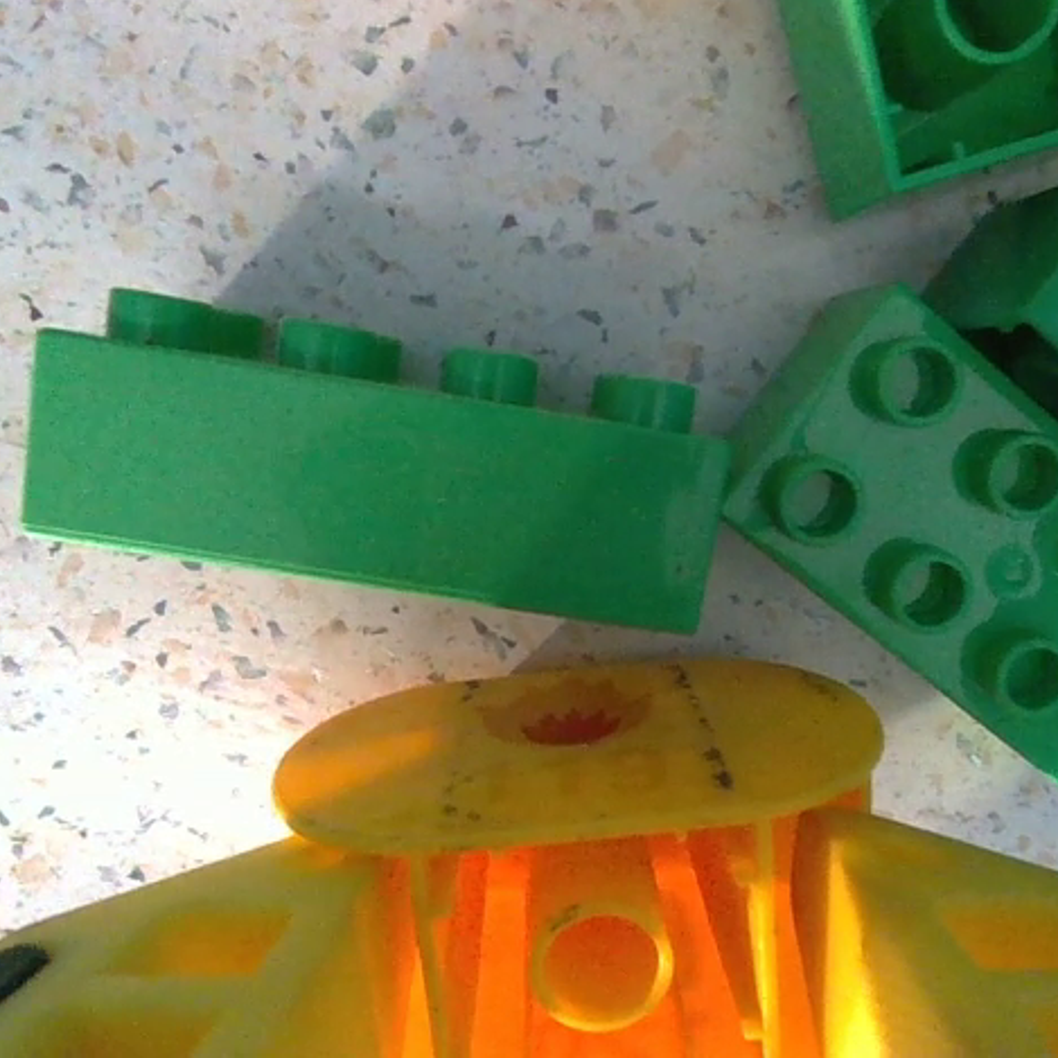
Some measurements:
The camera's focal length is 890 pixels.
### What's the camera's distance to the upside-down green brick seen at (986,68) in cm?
It's roughly 8.8 cm from the lens.

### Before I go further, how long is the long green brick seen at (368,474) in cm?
Best guess, 6.2 cm.

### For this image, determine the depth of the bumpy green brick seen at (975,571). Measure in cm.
The depth is 9.8 cm.

